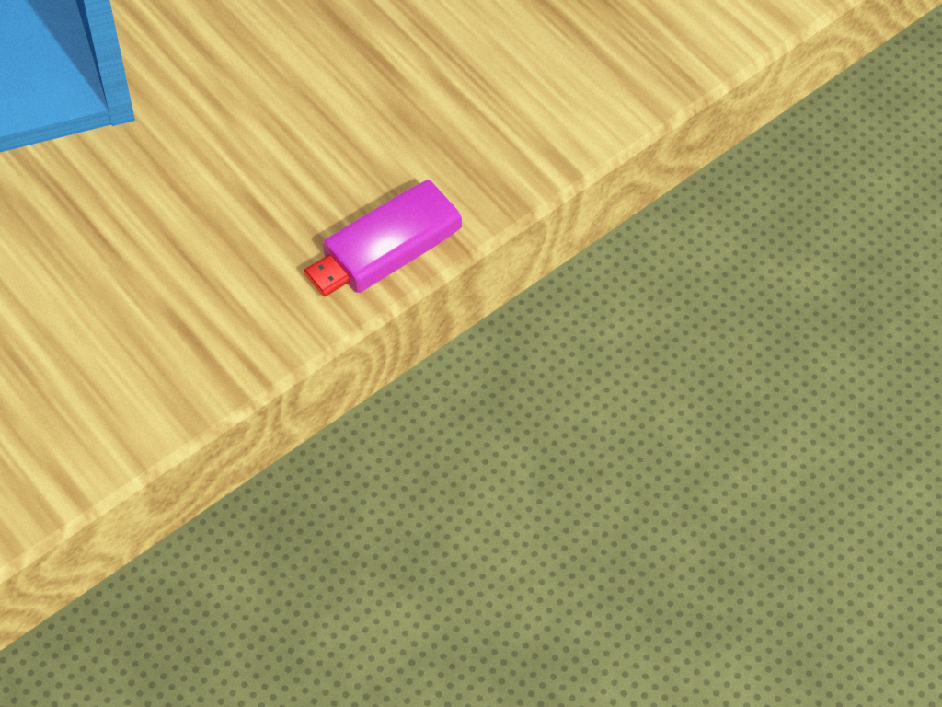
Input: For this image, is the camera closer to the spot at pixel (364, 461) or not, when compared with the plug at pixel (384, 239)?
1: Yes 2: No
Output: 2
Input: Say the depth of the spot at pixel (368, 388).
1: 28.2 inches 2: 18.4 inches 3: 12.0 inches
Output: 2
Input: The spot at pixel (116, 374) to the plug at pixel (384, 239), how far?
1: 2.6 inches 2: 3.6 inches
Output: 1
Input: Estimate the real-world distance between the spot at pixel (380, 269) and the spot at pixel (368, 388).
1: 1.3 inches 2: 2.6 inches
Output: 1
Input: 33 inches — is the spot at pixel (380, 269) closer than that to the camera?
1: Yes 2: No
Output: 1
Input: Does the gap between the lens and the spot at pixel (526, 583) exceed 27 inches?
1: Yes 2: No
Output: 1
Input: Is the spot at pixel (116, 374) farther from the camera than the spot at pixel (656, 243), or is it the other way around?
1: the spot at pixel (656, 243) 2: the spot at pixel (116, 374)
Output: 1
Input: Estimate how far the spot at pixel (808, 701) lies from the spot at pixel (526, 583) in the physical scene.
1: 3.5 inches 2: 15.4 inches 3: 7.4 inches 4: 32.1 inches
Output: 3
